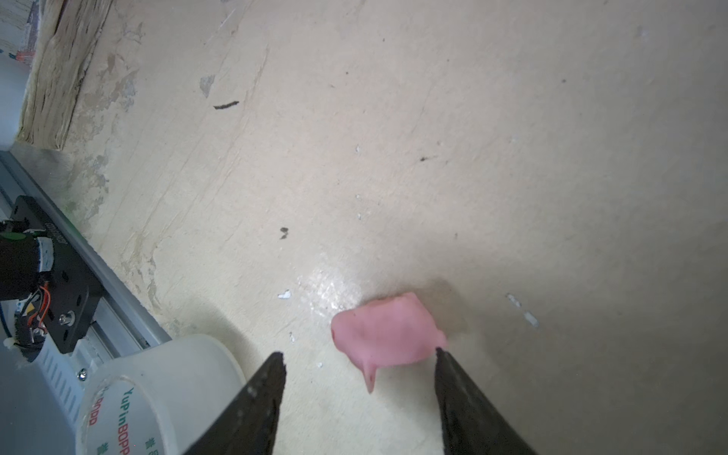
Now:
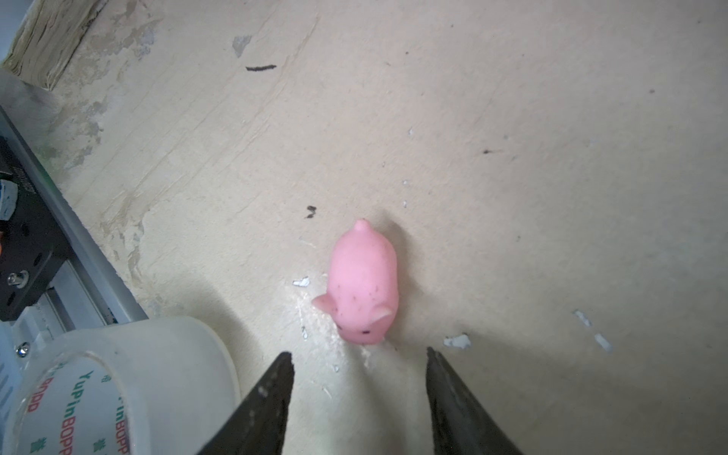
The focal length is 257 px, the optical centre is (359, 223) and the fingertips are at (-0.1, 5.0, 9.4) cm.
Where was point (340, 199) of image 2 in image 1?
[306, 218]
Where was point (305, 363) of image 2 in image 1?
[295, 362]
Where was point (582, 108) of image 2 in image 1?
[503, 105]
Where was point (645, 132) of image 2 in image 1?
[559, 122]
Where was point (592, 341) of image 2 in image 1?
[522, 319]
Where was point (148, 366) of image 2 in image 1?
[169, 382]
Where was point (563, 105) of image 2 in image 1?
[486, 105]
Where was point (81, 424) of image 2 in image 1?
[133, 428]
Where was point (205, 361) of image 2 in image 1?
[216, 370]
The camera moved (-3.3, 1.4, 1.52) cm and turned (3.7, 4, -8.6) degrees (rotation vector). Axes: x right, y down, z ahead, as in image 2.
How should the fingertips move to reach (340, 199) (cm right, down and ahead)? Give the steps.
In image 1: (306, 218)
Lens distortion: small
Corrected for the turn = (306, 218) rotated by (-3.7, -4, 8.6) degrees = (287, 225)
Parallax in x = 287 - 340 = -53 px
Pixels from centre = 287 - 359 = -72 px
Depth = (focal length × move right - pixels from centre × move ahead) / parallax = (257 × (-3.3) - (-72) × 1.52) / (-53) = (-848.1 - (-109.44)) / (-53) = -738.66 / (-53) = 13.9 cm
Right of the camera = (x - centre x) × depth / focal length = (340 - 359) × 13.9 / 257 = -1.0 cm
Down from the camera = (y - centre y) × depth / focal length = (199 - 223) × 13.9 / 257 = -1.3 cm
Offset = (right, down, depth) - fingertips = (-1.0, -1.3, 13.9) - (-0.1, 5.0, 9.4) = (-0.9, -6.3, 4.5) cm
Between the fingers? no
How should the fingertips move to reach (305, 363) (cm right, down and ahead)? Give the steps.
In image 1: (295, 362)
Lens distortion: small
Corrected for the turn = (295, 362) rotated by (-3.7, -4, 8.6) degrees = (250, 374)
Parallax in x = 250 - 305 = -55 px
Pixels from centre = 250 - 359 = -109 px
Depth = (focal length × move right - pixels from centre × move ahead) / parallax = (257 × (-3.3) - (-109) × 1.52) / (-55) = (-848.1 - (-165.68)) / (-55) = -682.42 / (-55) = 12.4 cm
Right of the camera ≈ -2.6 cm
Down from the camera ≈ 6.3 cm
Offset = (right, down, depth) - fingertips = (-2.6, 6.3, 12.4) - (-0.1, 5.0, 9.4) = (-2.5, 1.3, 3.0) cm
Between the fingers? no
